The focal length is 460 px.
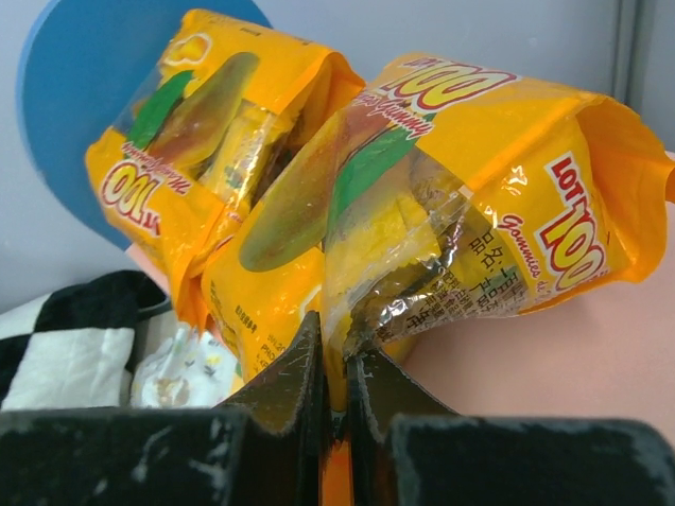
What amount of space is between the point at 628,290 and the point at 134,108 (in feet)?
0.925

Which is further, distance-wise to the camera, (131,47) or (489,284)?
(131,47)

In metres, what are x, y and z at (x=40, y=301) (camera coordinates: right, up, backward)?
(-0.499, -0.082, -0.781)

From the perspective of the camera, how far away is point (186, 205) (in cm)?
22.8

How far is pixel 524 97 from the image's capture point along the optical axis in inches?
4.71

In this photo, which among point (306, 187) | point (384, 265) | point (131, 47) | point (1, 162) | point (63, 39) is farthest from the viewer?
point (1, 162)

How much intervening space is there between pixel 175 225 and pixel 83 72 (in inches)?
4.94

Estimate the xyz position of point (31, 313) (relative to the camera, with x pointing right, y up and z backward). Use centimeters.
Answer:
(-50.1, -9.9, -76.0)

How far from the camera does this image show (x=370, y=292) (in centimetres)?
11.4

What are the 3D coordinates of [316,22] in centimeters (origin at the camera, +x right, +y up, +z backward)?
(-2.3, 26.3, -52.4)

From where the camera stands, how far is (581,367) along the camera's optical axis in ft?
0.578

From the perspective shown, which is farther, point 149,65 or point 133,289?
point 133,289

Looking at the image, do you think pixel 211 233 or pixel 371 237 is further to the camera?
pixel 211 233

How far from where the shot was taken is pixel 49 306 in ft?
2.516

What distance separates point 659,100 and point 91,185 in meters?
0.664

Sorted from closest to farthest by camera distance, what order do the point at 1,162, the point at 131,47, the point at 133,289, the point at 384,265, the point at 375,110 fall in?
the point at 384,265, the point at 375,110, the point at 131,47, the point at 1,162, the point at 133,289

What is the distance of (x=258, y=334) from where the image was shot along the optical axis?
16.0 centimetres

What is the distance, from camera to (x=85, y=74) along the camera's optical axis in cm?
27.4

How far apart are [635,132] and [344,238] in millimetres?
87

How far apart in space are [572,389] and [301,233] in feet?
0.393

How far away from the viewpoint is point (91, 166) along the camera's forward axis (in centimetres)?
28.3

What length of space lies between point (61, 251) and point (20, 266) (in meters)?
0.086

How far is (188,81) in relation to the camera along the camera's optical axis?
0.863 ft
